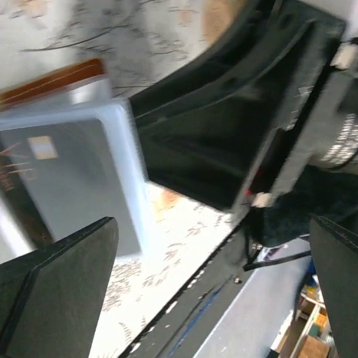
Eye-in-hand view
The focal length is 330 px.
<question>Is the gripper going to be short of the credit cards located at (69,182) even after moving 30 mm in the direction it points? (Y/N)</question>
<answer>N</answer>
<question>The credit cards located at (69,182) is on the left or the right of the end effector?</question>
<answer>left</answer>
